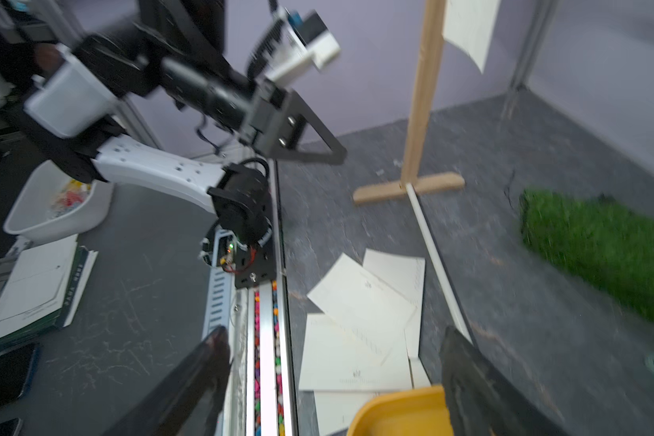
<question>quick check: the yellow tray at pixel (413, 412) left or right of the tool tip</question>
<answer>right</answer>
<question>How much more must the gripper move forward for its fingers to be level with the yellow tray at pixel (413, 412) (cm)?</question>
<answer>10.7</answer>
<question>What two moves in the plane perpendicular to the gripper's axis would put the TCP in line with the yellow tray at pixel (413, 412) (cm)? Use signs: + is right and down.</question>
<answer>[9.2, 26.0]</answer>
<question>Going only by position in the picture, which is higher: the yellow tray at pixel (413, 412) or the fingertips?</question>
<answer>the fingertips</answer>
